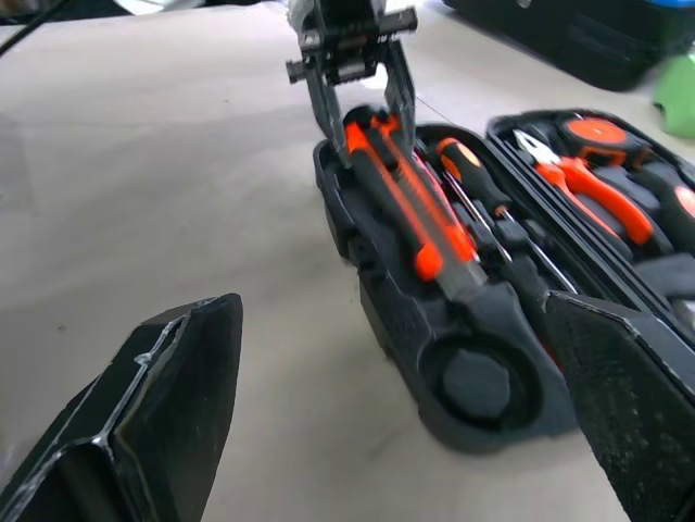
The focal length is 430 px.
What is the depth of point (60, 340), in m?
0.223
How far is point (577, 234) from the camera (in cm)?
27.0
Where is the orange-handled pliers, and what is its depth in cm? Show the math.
Position in the image: (566, 173)
Edges: (515, 129), (649, 240)
Apparent span = sqrt((649 - 515)^2 + (240 - 129)^2) = 174 px
Real span ≈ 12.8 cm
Depth = focal length * real span / apparent span = 430 * 12.8 / 174 = 31.6 cm
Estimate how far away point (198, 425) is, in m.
0.073
